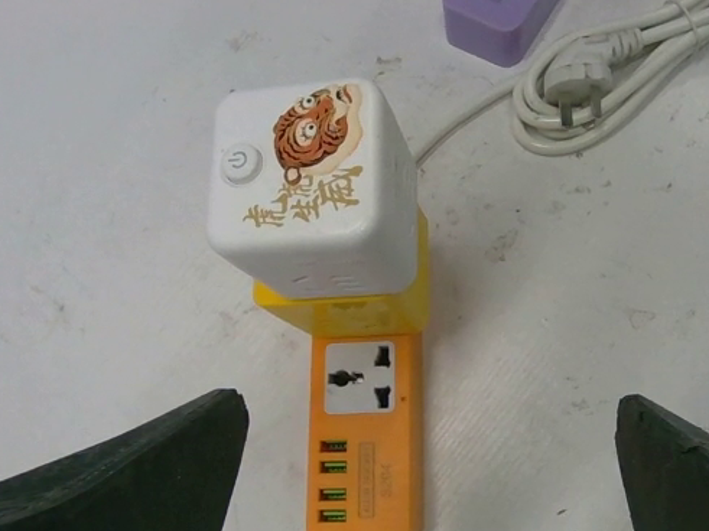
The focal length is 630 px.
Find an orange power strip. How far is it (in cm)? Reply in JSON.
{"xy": [366, 375], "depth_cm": 29.4}
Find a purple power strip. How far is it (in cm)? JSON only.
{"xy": [497, 9], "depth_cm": 33.0}
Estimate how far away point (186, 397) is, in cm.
33.8
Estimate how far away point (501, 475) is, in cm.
30.6
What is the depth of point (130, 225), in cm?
36.7
